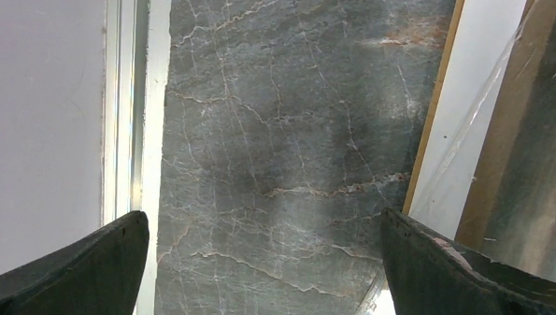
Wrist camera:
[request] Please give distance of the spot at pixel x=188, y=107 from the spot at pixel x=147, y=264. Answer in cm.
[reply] around 8.6 cm
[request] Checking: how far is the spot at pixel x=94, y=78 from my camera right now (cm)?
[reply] around 25.1 cm
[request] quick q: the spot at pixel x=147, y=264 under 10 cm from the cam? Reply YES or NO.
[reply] NO
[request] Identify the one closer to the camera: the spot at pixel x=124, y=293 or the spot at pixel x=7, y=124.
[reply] the spot at pixel x=124, y=293
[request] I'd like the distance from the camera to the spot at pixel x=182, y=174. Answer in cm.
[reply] around 18.5 cm
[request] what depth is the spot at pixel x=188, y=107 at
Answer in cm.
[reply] around 17.8 cm
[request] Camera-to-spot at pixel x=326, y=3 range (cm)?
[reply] around 14.7 cm
